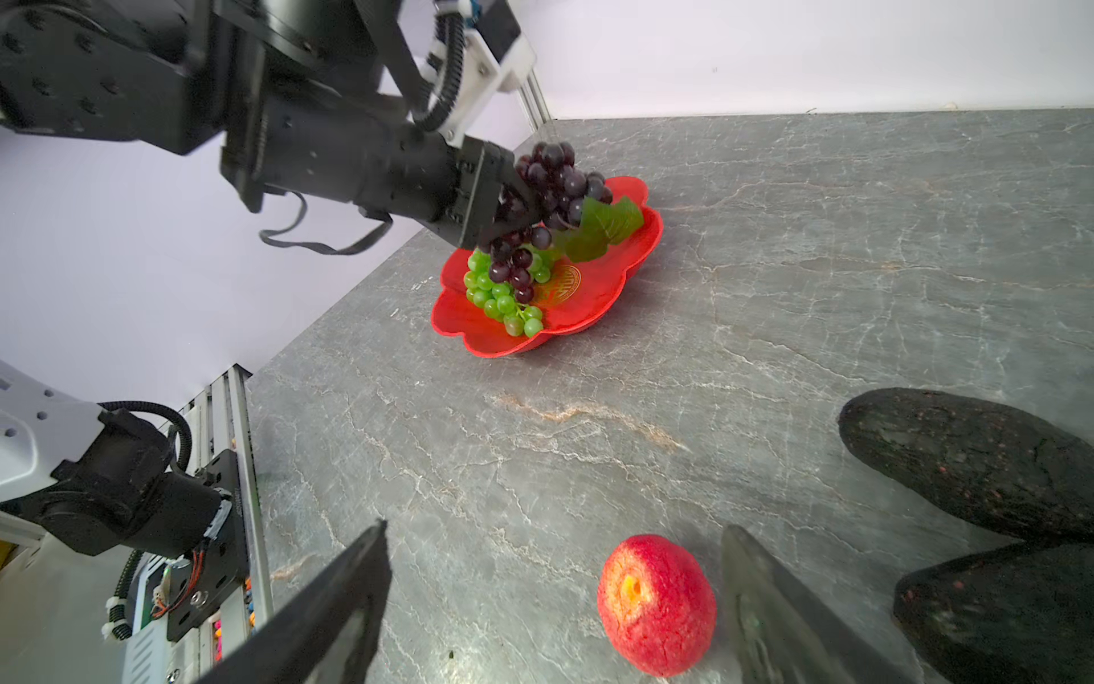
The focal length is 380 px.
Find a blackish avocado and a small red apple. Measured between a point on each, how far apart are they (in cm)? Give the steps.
Blackish avocado: at (993, 464), depth ≈ 16.0 cm
Small red apple: at (655, 594), depth ≈ 17.5 cm
Offset across the image ≈ 15.0 cm
Depth offset = 17.5 − 16.0 = 1.5 cm
Straight-line distance = √(offset across the image² + depth offset²) = √(15.0² + 1.5²) = 15.1 cm
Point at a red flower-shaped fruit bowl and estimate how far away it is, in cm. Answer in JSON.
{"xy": [583, 288], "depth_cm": 40.8}
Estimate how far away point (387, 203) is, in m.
0.240
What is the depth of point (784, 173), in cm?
39.9
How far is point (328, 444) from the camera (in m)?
0.421
